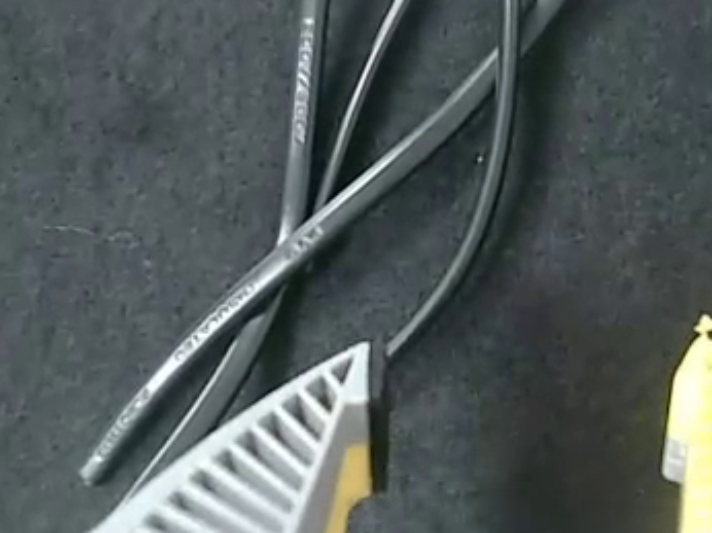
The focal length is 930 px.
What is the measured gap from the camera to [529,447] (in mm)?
143

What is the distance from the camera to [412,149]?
0.150 meters

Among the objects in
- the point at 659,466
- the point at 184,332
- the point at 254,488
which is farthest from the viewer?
the point at 184,332

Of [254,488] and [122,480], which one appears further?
[122,480]

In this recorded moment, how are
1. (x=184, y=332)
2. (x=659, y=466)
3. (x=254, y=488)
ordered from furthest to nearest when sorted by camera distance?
1. (x=184, y=332)
2. (x=659, y=466)
3. (x=254, y=488)

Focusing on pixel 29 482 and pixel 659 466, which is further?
pixel 29 482

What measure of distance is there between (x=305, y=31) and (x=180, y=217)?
3.9 cm

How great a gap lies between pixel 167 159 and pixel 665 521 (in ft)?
0.335

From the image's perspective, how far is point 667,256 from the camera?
139 millimetres

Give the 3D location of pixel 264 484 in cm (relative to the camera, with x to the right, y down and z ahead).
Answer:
(-1.0, 2.3, 10.1)

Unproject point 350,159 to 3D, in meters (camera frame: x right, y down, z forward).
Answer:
(-0.001, -0.018, 0.157)

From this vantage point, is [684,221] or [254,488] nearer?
[254,488]

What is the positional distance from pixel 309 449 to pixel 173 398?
62 millimetres

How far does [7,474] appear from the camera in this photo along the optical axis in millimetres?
172

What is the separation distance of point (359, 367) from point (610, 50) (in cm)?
6.8

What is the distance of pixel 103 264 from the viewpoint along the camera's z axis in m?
0.171

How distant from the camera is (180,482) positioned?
101 mm

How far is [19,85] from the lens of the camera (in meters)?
0.181

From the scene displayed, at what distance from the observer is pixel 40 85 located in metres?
0.180

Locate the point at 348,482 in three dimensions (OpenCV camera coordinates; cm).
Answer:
(-0.1, 2.5, 11.1)

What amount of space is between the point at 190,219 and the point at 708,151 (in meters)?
0.088

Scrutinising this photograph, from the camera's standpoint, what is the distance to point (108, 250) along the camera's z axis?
0.171 metres

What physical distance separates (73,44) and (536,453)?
11.3 centimetres
